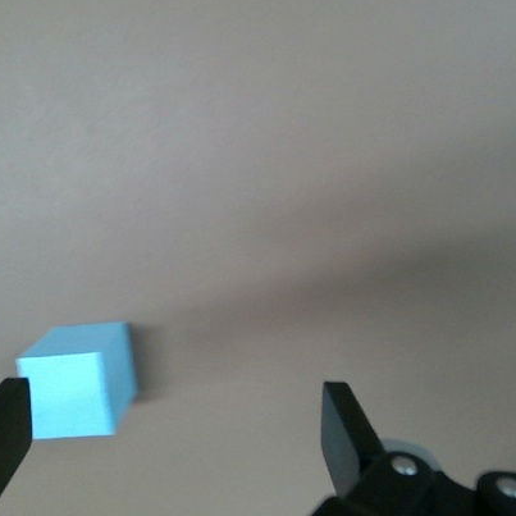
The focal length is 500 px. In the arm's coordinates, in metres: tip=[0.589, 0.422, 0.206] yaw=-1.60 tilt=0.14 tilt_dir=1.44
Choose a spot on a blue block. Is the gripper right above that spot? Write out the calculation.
Blue block: pixel (80, 374)
Where the gripper would land: (234, 262)
Offset right in the picture ≈ -0.096 m
Offset up in the picture ≈ -0.064 m
Picture right, in the arm's axes = (cos(yaw), sin(yaw)) = (cos(-1.60), sin(-1.60)) = (-0.029, -1.000)
Picture up, in the arm's axes = (-sin(yaw), cos(yaw)) = (1.000, -0.029)
Move = offset right × picture right + offset up × picture up = -0.096 × (-0.029, -1.000) + (-0.064) × (1.000, -0.029) = (-0.061, 0.098) m
Goal = tip + move = (0.589, 0.422) + (-0.061, 0.098) = (0.528, 0.520) m
Distance to move = √((-0.061)² + 0.098²) = 0.115 m
Lined up (within 0.02 m)? 0.115 ≥ 0.02, so no
